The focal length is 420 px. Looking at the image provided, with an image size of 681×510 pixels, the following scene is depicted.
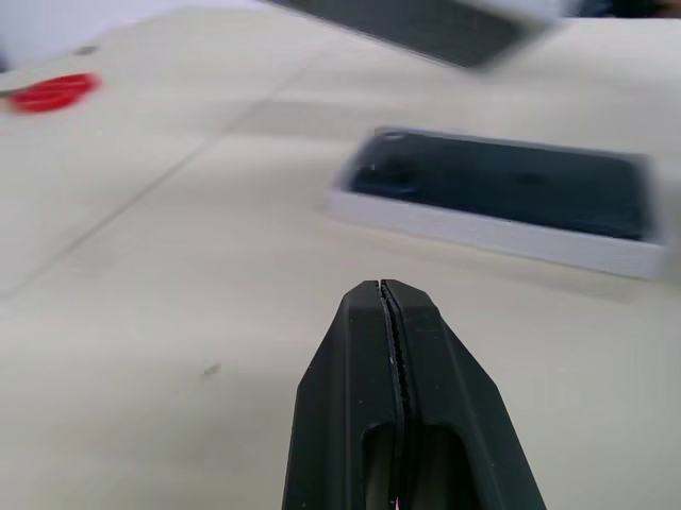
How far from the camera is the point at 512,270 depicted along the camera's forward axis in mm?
202

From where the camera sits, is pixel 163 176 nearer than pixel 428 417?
No

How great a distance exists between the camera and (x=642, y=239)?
20.1 cm

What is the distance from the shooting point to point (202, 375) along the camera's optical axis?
170 millimetres

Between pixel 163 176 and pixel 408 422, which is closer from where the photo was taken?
pixel 408 422

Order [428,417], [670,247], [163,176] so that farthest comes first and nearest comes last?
[163,176] > [670,247] > [428,417]

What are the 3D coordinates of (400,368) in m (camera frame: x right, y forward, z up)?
(0.009, 0.065, -0.017)

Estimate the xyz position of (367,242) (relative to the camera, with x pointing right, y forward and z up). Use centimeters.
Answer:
(1.5, 22.7, 0.8)

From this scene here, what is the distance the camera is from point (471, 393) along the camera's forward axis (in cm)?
6.3

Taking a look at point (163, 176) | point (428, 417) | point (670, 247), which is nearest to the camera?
point (428, 417)

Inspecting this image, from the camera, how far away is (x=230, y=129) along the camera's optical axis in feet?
1.150

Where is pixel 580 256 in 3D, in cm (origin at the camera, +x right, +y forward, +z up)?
(11.7, 20.3, 0.0)

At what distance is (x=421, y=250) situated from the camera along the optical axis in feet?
0.719

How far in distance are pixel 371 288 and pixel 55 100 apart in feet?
1.645

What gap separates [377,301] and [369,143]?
219mm

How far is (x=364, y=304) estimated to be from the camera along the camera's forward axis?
8.0 cm

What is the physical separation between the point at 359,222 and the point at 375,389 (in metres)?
0.182

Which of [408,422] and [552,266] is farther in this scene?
[552,266]

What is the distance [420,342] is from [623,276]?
0.172m

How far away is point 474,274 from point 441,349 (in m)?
0.144

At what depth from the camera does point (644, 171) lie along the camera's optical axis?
0.240 meters

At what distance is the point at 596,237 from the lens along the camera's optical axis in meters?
0.205
